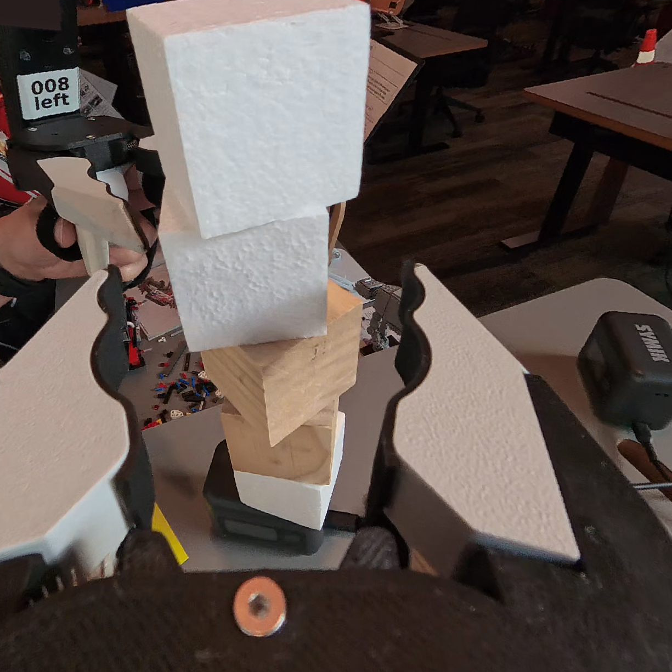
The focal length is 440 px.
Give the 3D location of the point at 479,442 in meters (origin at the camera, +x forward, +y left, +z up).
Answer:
(0.081, -0.023, -0.017)

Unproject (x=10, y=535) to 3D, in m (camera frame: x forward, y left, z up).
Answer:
(0.057, 0.045, -0.027)

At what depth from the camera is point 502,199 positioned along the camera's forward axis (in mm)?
2728

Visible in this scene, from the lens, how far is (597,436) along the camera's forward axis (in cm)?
38.9

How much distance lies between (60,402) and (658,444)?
1.408 feet

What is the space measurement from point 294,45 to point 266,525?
0.260 metres

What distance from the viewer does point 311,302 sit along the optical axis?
5.77 inches

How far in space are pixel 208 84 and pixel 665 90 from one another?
2.291m

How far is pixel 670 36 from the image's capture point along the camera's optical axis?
3477 millimetres

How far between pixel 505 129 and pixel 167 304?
3.372 m

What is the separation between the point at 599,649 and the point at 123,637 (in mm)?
53

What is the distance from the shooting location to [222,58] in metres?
0.090

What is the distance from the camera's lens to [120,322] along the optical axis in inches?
4.25

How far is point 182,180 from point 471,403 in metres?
0.086

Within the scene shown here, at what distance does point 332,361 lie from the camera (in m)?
0.180

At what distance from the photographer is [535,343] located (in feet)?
1.495

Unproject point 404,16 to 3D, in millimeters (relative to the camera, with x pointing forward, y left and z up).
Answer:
(4521, -682, 3368)

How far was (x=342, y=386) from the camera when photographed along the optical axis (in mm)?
200
